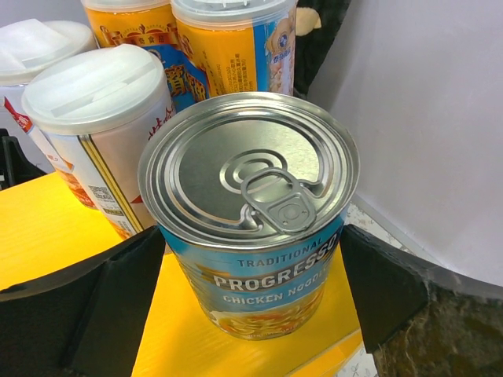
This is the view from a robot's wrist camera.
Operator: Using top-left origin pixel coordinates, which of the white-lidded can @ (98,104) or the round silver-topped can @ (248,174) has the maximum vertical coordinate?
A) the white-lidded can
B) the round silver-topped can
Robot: B)
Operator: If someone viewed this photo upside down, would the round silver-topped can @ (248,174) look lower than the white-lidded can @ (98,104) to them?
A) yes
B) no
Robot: B)
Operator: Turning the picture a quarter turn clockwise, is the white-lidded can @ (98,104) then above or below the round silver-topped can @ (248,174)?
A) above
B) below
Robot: A)
